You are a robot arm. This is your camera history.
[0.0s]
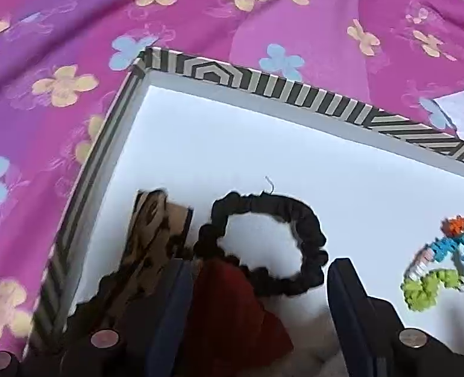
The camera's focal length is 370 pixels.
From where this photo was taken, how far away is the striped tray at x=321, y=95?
21.6cm
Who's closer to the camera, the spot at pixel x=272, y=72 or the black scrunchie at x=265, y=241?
the black scrunchie at x=265, y=241
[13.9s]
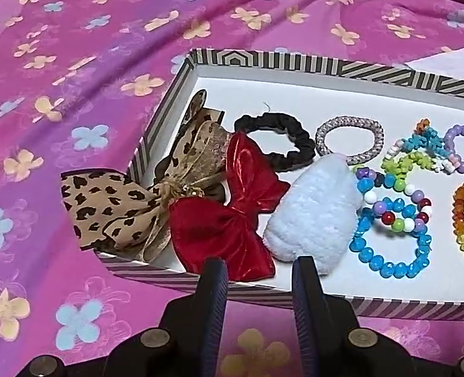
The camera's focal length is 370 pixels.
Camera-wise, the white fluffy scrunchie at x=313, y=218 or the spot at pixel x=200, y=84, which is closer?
the white fluffy scrunchie at x=313, y=218
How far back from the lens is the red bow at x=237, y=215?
24.7cm
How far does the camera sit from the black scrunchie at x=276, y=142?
31.3cm
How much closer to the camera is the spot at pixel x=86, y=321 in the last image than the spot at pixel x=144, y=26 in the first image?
3.5cm
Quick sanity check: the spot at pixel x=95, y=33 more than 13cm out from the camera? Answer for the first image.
yes
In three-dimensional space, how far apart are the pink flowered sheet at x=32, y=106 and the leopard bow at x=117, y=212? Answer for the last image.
22.2cm
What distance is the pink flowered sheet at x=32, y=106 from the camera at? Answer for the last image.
35.3cm
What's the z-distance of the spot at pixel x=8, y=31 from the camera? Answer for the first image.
21.7cm
